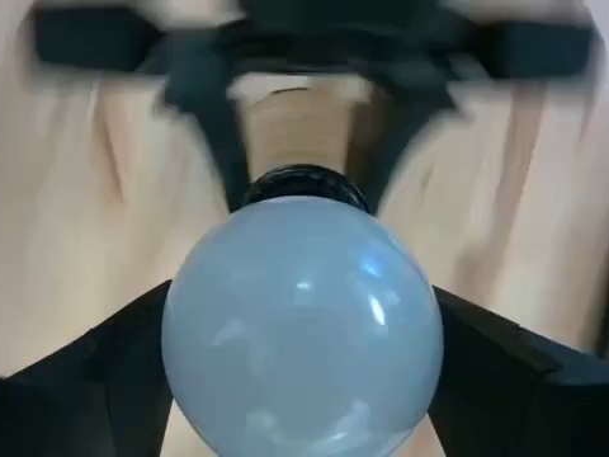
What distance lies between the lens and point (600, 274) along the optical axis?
447mm

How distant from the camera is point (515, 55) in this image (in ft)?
0.46

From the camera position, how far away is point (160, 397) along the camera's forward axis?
0.276ft

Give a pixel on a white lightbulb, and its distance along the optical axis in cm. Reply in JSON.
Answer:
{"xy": [302, 331], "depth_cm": 7.9}

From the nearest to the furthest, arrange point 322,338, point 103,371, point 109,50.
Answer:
point 103,371 → point 322,338 → point 109,50

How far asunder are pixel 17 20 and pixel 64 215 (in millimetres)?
184

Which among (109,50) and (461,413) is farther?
(109,50)

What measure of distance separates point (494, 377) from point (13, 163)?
0.42 metres

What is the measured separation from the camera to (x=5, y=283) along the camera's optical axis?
358mm

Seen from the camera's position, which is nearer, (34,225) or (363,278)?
(363,278)

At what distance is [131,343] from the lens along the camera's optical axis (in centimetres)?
7.0

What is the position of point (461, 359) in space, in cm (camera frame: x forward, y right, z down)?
(8.2, 3.0, 2.5)

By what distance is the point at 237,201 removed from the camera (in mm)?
163

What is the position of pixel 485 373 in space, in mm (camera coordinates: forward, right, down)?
(74, 31, 25)

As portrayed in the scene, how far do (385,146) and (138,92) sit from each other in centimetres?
29.9

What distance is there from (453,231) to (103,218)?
336 mm

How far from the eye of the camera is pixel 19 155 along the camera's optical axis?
0.36 m

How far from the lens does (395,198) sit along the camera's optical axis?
41.3cm
